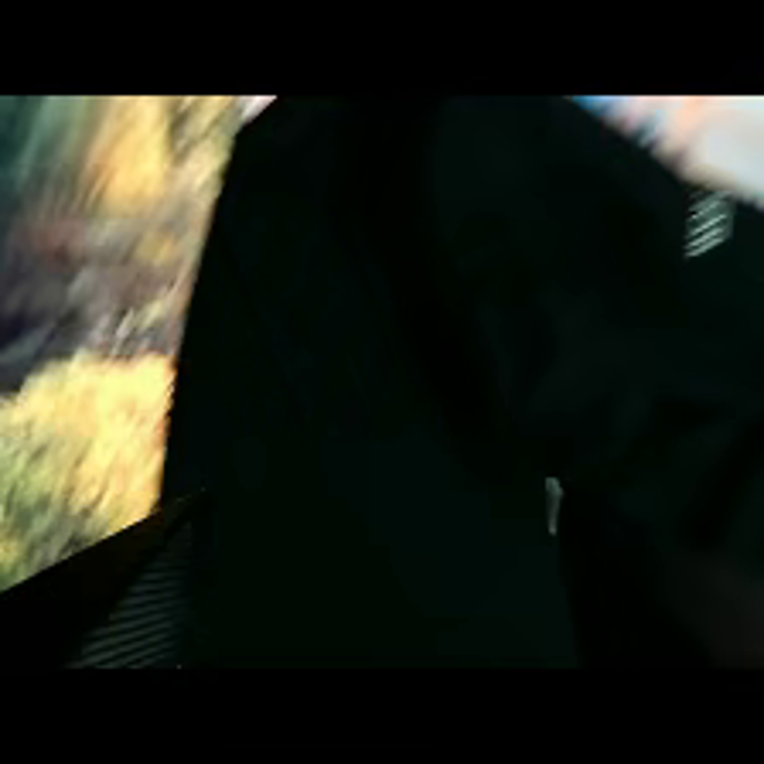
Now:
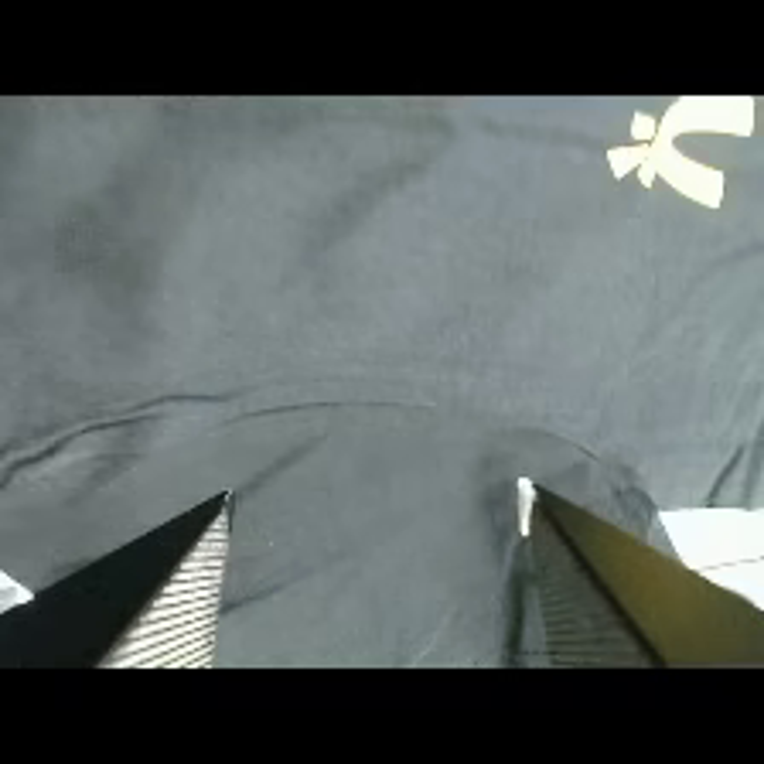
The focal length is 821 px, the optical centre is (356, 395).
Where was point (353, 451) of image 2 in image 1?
out of view
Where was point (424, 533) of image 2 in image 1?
out of view
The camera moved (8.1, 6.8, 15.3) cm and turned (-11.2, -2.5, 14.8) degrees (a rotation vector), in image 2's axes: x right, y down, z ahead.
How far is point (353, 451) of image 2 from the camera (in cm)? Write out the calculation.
Same point in image 1: out of view, so can't triangulate
Depth by eye ≈ 24.4 cm
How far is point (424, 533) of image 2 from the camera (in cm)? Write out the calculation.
Same point in image 1: out of view, so can't triangulate
Depth by eye ≈ 27.0 cm
